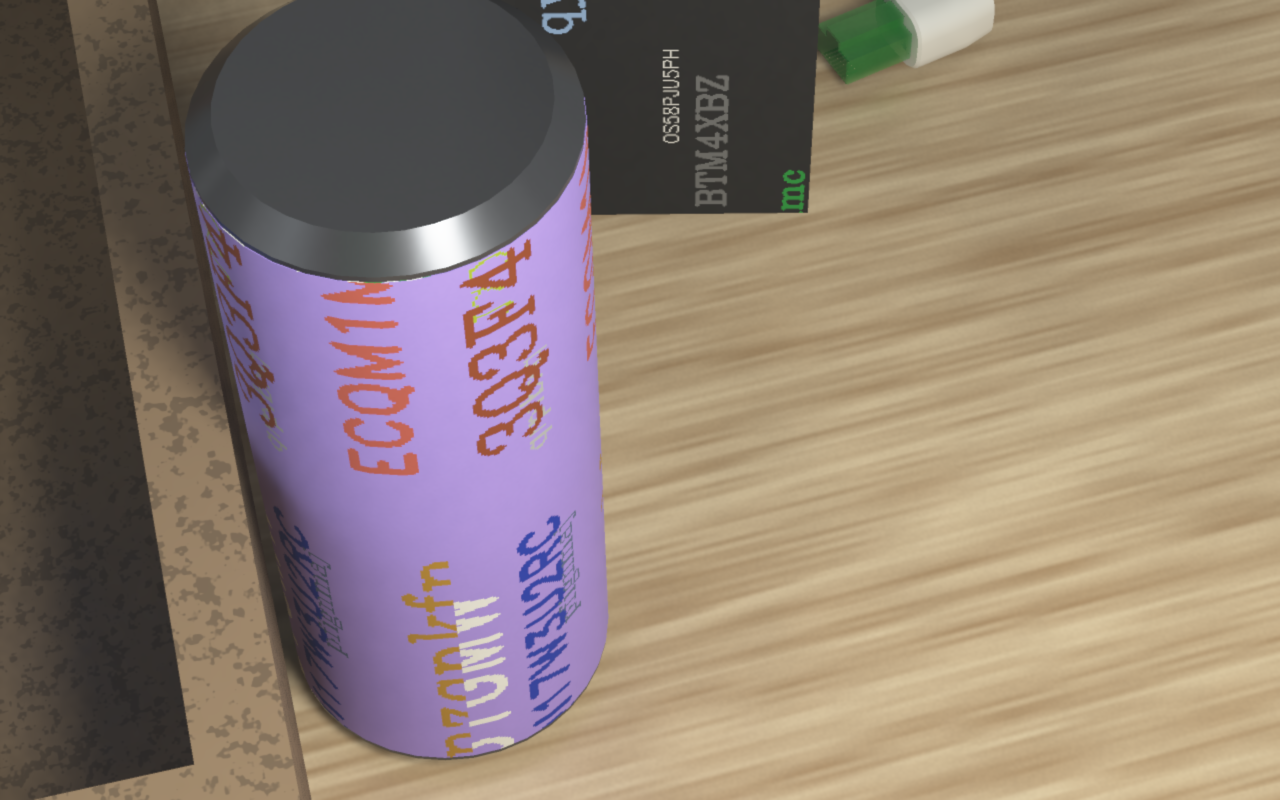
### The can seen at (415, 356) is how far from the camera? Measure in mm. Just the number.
353

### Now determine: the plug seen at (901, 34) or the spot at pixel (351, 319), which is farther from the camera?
plug seen at (901, 34)

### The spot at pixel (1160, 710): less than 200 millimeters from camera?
no

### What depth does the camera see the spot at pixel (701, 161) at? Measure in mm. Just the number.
501

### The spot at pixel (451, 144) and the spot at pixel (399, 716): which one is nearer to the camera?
spot at pixel (451, 144)

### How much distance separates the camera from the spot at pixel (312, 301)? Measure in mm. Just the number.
345

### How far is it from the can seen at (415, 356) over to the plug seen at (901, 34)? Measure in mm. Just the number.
203

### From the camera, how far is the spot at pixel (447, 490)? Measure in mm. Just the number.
379

